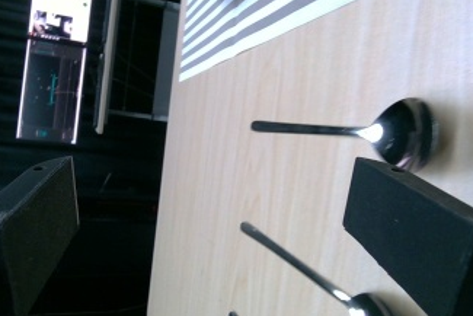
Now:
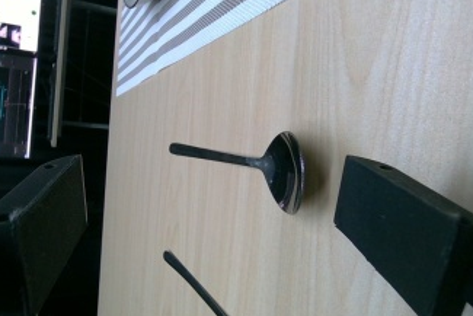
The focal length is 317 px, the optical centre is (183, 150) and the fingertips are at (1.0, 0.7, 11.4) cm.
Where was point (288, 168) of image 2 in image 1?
[409, 132]
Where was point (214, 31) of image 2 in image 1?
[312, 11]
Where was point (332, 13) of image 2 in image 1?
out of view
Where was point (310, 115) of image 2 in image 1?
[433, 84]
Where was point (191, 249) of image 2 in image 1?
[275, 219]
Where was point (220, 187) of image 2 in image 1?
[314, 158]
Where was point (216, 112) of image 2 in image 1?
[310, 89]
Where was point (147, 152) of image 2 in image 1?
[220, 131]
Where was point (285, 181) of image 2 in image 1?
[405, 144]
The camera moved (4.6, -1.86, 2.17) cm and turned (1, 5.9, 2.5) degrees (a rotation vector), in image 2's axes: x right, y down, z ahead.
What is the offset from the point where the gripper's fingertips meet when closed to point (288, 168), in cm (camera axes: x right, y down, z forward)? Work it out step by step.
Match in image 1: (409, 132)
Lens distortion: small
With the camera's turn undone = (409, 132) rotated by (-1, -5.9, -2.5) degrees = (362, 130)
Shift in x = 362 - 288 = 74 px
Pixels from centre = 362 - 183 = 179 px
Depth = (focal length * move right - pixels from centre * move ahead) / shift = (317 * 4.6 - 179 * 2.17) / 74 = (1458.2 - 388.43) / 74 = 1069.77 / 74 = 14.5 cm
Right of the camera = (x - centre x) * depth / focal length = (288 - 183) * 14.5 / 317 = 4.8 cm
Down from the camera = (y - centre y) * depth / focal length = (168 - 150) * 14.5 / 317 = 0.8 cm
Offset = (right, down, depth) - fingertips = (4.8, 0.8, 14.5) - (1.0, 0.7, 11.4) = (3.8, 0.1, 3.1) cm
Would closing now pinch that exact spot? no
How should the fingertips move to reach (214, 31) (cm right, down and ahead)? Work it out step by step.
Match in image 1: (312, 11)
Lens distortion: small
With the camera's turn undone = (312, 11) rotated by (-1, -5.9, -2.5) degrees = (269, 18)
Shift in x = 269 - 214 = 55 px
Pixels from centre = 269 - 183 = 86 px
Depth = (focal length * move right - pixels from centre * move ahead) / shift = (317 * 4.6 - 86 * 2.17) / 55 = (1458.2 - 186.62) / 55 = 1271.58 / 55 = 23.1 cm
Right of the camera = (x - centre x) * depth / focal length = (214 - 183) * 23.1 / 317 = 2.3 cm
Down from the camera = (y - centre y) * depth / focal length = (31 - 150) * 23.1 / 317 = -8.7 cm
Offset = (right, down, depth) - fingertips = (2.3, -8.7, 23.1) - (1.0, 0.7, 11.4) = (1.3, -9.4, 11.7) cm
Would closing now pinch that exact spot? no
